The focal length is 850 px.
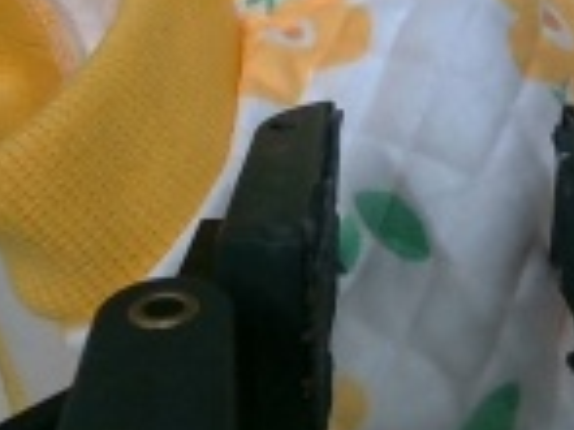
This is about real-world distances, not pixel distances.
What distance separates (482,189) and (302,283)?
34mm

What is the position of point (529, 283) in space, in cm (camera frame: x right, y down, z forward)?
(2.9, 0.8, 10.1)

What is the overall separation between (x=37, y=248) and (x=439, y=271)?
48mm

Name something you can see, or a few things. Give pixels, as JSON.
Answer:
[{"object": "yellow collar", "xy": [56, 68]}]

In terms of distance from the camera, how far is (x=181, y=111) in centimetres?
11.5

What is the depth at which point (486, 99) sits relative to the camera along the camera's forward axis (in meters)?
0.10

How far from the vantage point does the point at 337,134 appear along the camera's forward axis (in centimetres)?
9.7

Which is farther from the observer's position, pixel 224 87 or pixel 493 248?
pixel 224 87

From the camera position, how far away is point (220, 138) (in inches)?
4.77

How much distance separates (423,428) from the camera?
100mm

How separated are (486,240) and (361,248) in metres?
0.01

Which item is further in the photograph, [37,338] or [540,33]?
[37,338]

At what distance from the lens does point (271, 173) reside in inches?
3.31

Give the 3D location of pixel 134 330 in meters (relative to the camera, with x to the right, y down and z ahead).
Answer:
(-0.012, 0.009, 0.069)

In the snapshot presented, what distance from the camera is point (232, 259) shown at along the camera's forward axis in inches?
2.94

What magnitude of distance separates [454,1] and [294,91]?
0.03 meters

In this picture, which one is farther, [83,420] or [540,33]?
[540,33]

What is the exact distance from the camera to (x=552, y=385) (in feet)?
0.34
